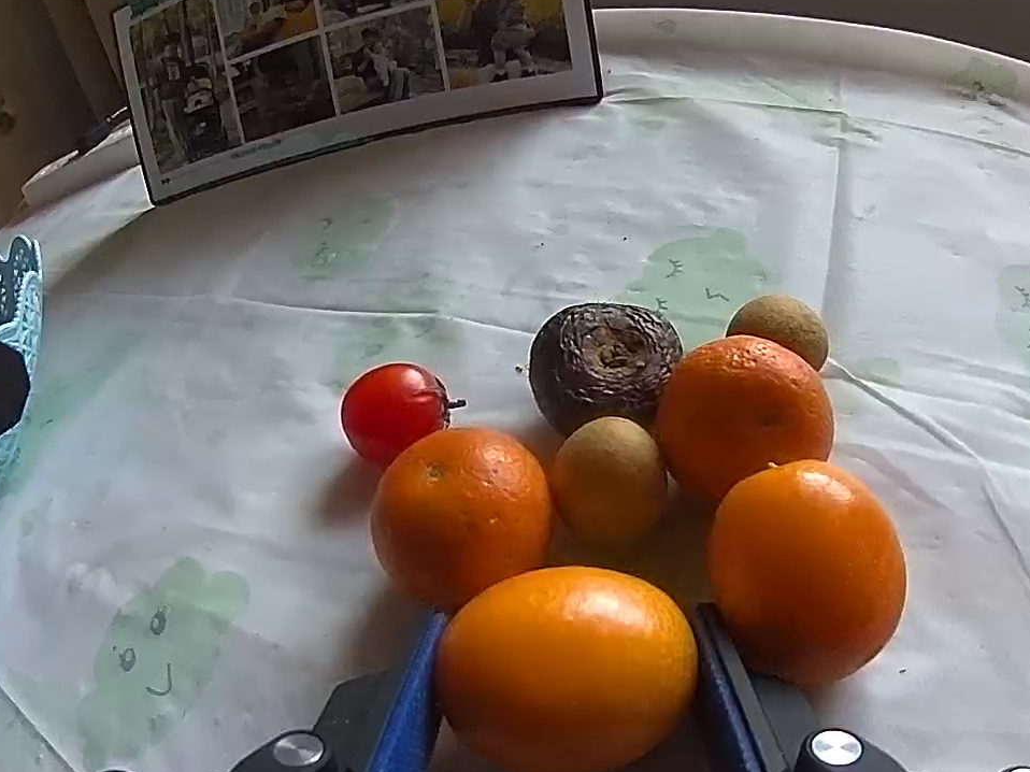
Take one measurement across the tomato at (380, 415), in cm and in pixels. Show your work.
Physical span ≈ 2.8 cm
Endpoints: (348, 437), (438, 378)
Span in pixels = sqrt((438 - 348)^2 + (437 - 378)^2) = 108 px
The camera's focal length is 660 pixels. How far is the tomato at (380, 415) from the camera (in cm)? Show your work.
Distance from the camera = focal length * physical span / span in pixels = 660 * 2.8 / 108 = 17.1 cm
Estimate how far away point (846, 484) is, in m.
0.11
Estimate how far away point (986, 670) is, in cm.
11.4
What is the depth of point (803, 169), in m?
0.24
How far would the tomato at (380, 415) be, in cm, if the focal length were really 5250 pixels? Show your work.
Distance from the camera = focal length * physical span / span in pixels = 5250 * 2.8 / 108 = 136.1 cm
